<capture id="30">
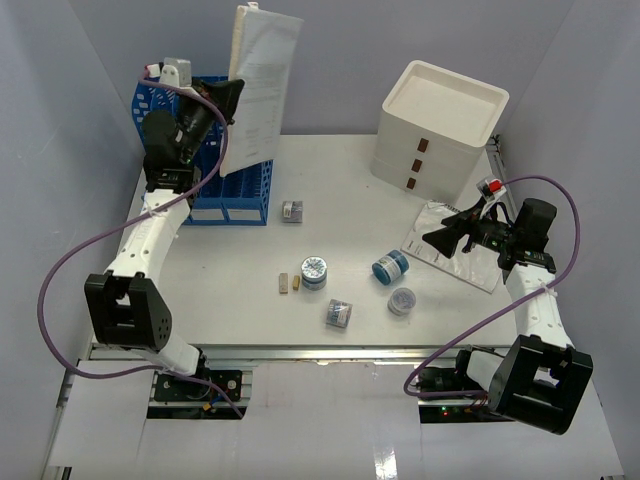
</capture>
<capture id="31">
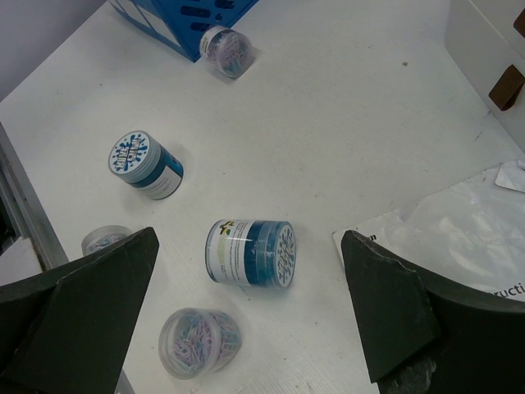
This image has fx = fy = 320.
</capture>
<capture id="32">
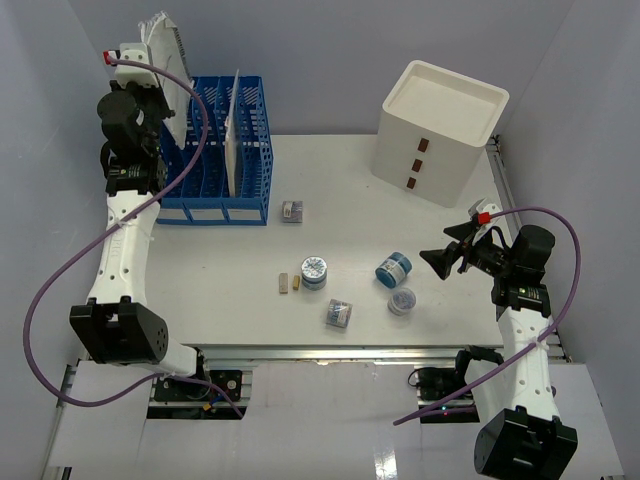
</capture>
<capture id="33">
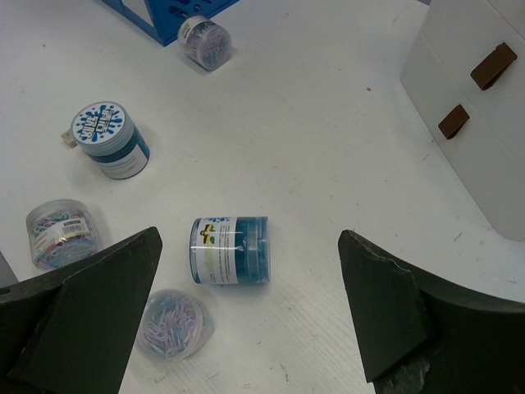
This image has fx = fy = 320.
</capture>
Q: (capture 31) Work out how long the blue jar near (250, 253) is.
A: 8.9cm
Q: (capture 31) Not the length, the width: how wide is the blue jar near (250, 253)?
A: 6.1cm
